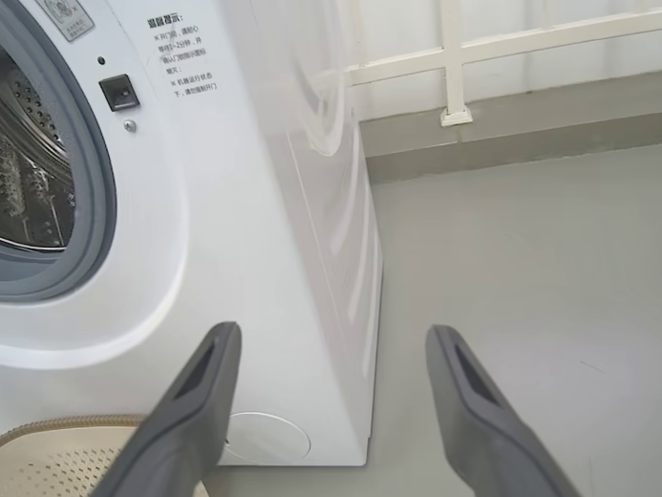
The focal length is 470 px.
**Would you say the pale railing at column 566, row 32 or pixel column 481, row 288 is farther from the camera?**
The pale railing at column 566, row 32

**Would you say pixel column 32, row 151 or pixel column 414, row 9 is farther from the camera?**
Pixel column 414, row 9

**Would you say pixel column 281, row 242 or pixel column 458, row 103 is farther from the camera?**
Pixel column 458, row 103

**Would you say pixel column 398, row 392 or pixel column 257, row 181 is farther from the camera?**
Pixel column 398, row 392

**Distance between pixel column 257, row 181 and the pale railing at column 566, row 32 please
Measure in cm.**
About 98.2 cm

